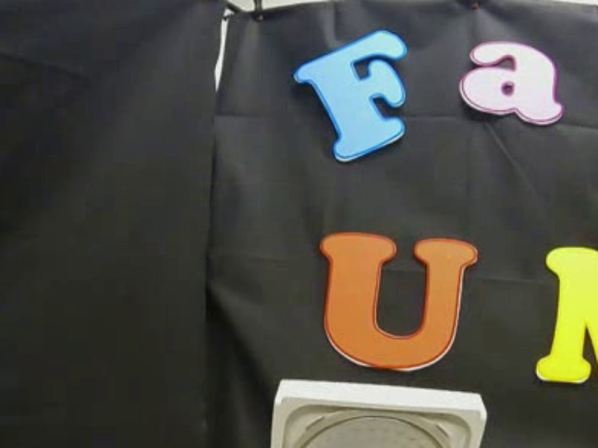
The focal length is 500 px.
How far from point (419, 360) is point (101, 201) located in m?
0.68

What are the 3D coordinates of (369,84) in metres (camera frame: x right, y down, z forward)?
(0.154, -0.356, 1.043)

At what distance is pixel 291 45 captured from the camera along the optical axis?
1139 millimetres

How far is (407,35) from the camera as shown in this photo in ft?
3.41

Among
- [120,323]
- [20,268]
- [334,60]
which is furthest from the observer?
[334,60]

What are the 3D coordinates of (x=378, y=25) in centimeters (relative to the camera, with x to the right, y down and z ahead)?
(18.5, -54.4, 106.8)

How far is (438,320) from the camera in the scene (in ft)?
2.91

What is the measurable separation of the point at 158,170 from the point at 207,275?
0.929 feet

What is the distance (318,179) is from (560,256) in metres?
0.52

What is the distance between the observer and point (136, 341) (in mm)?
854

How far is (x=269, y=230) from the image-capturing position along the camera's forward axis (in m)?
1.03

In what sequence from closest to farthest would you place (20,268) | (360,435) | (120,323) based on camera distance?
1. (360,435)
2. (20,268)
3. (120,323)

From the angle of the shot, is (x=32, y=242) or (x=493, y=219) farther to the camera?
(x=493, y=219)

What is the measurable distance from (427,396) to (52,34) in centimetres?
87.5

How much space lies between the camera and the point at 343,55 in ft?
3.53

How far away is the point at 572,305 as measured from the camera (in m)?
0.80

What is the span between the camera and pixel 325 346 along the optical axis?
37.25 inches

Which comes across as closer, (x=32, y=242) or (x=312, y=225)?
(x=32, y=242)

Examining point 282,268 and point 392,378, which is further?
point 282,268

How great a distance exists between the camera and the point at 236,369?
3.248 feet

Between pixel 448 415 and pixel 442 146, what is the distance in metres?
0.68

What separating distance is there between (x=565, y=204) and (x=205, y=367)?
2.733 feet

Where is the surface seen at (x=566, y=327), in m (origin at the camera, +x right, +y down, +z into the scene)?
(0.502, 0.196, 0.796)
